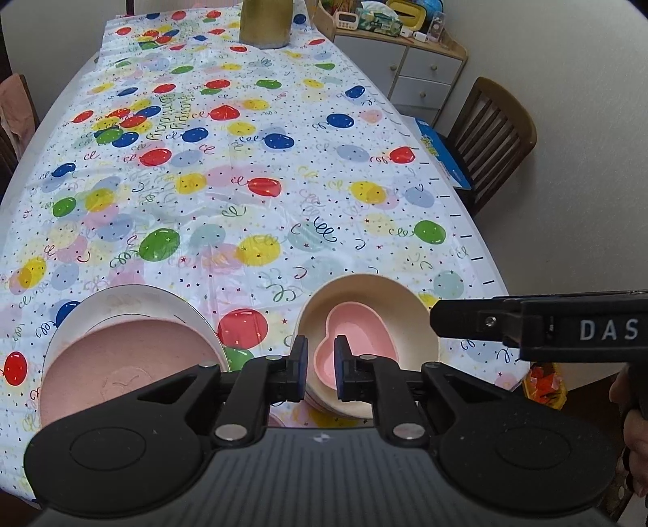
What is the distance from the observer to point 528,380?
2.818 ft

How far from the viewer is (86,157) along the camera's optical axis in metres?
0.360

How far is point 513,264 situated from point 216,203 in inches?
42.56

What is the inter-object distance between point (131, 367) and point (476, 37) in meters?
1.401

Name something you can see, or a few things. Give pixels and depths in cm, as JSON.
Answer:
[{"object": "white plate", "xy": [134, 300], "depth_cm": 25.0}, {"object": "pink plate", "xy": [122, 365], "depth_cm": 22.1}]

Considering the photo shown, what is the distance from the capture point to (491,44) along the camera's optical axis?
0.764m

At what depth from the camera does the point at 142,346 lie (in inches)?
9.01

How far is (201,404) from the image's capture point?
73mm

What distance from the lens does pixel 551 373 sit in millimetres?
837

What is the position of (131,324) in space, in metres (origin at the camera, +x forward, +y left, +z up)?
(0.226, 0.165, -0.047)

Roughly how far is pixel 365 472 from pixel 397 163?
46.7 cm

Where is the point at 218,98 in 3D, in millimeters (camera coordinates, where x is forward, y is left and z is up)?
(464, 183, 311)

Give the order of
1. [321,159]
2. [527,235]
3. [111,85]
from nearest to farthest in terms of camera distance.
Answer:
[321,159]
[111,85]
[527,235]

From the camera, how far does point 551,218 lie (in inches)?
31.32

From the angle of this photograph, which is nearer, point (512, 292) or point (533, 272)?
point (533, 272)

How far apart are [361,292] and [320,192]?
191 mm

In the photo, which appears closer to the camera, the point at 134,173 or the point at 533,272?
the point at 134,173

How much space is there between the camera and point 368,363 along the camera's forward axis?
0.340 feet
